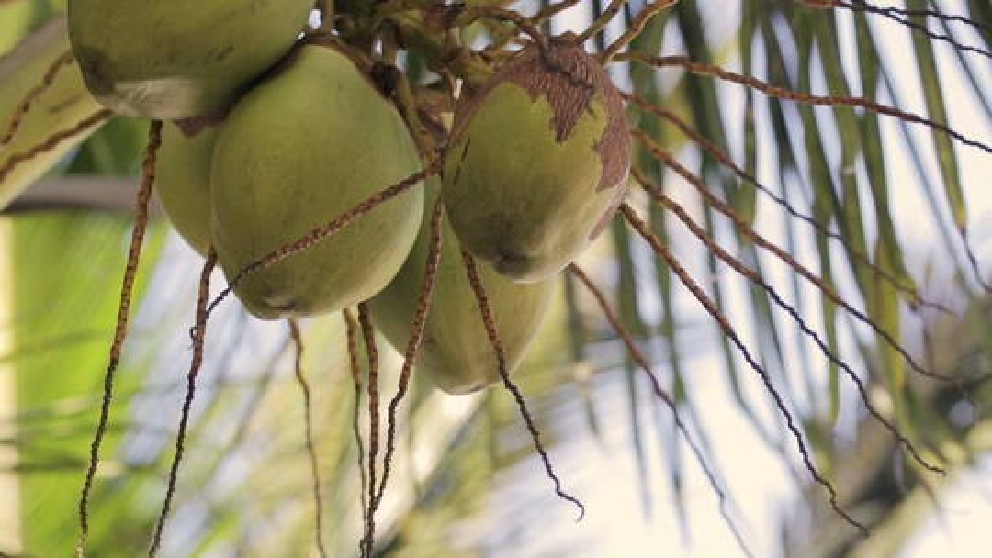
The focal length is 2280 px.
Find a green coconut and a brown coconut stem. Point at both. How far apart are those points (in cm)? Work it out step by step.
Green coconut: pixel (313, 184), depth ≈ 180.1 cm
Brown coconut stem: pixel (781, 256), depth ≈ 188.3 cm
Gap in the image plane ≈ 38.5 cm
Depth gap = 188.3 - 180.1 = 8.2 cm
Distance = √(gap in the image plane² + depth gap²) = √(38.5² + 8.2²) = 39.4 cm
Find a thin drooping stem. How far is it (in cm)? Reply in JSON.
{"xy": [746, 358], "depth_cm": 182.1}
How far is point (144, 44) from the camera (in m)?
1.793
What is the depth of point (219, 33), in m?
1.807
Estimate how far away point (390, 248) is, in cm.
185.3
